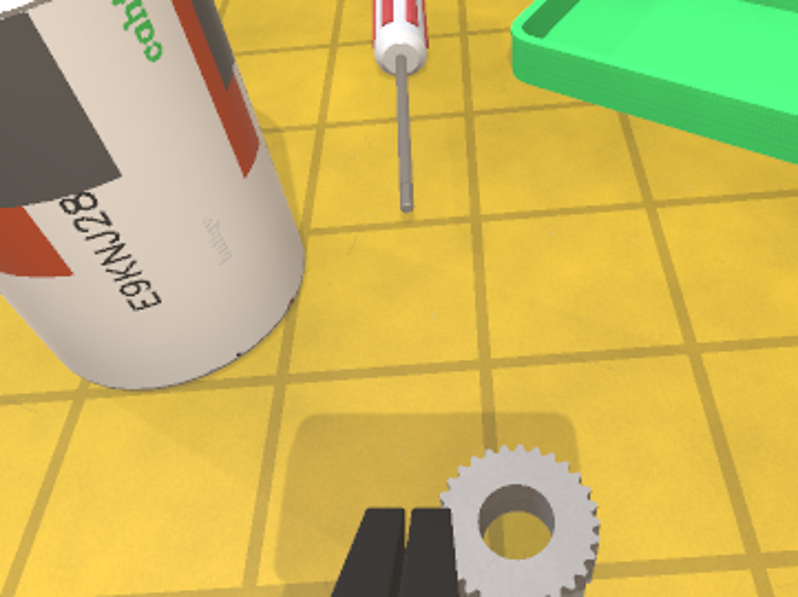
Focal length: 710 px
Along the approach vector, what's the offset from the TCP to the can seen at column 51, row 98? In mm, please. 25 millimetres.
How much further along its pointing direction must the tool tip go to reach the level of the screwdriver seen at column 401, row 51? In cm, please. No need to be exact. 17 centimetres.
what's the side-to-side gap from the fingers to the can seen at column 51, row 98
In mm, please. Left: 63 millimetres.
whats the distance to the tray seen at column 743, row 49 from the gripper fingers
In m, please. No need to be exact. 0.23 metres.
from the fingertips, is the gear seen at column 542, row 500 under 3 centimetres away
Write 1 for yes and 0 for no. 0
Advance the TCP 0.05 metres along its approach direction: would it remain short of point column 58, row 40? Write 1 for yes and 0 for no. 0
